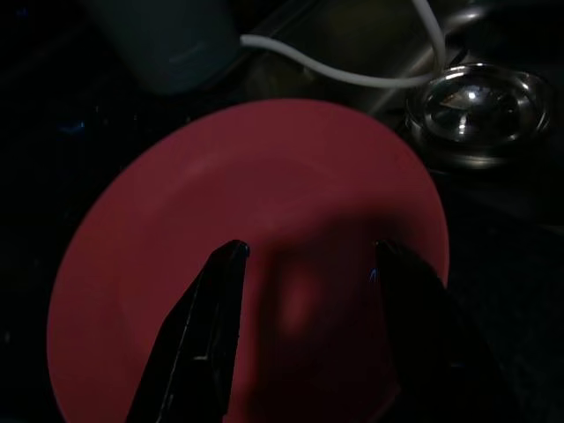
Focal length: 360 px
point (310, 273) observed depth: 17.4 cm.
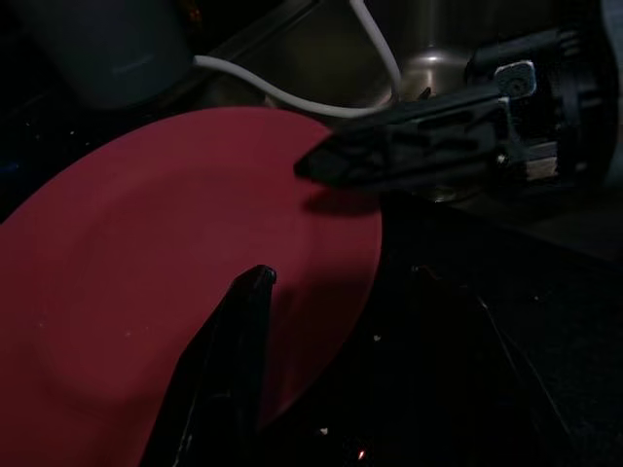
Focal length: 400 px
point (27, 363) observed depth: 17.2 cm.
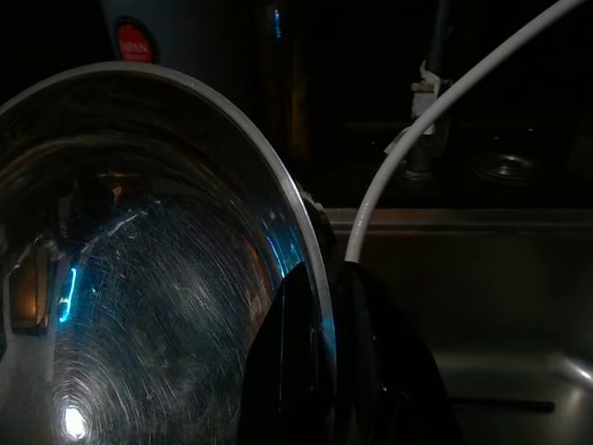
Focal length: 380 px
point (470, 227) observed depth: 38.9 cm.
